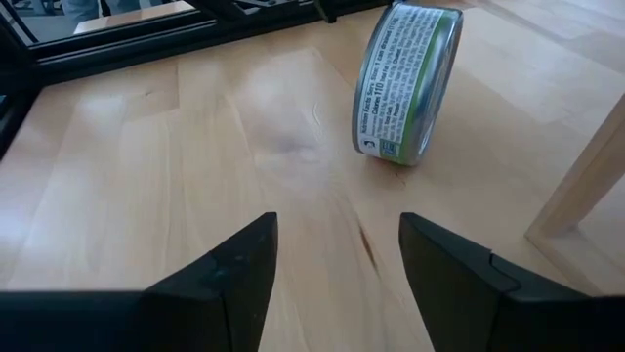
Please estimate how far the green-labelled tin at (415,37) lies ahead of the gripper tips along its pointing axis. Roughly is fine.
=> 3 in
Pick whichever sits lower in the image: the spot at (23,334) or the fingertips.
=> The spot at (23,334)
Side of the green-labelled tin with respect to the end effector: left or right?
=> Right
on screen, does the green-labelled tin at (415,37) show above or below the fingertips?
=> Above
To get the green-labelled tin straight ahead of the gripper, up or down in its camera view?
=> Up
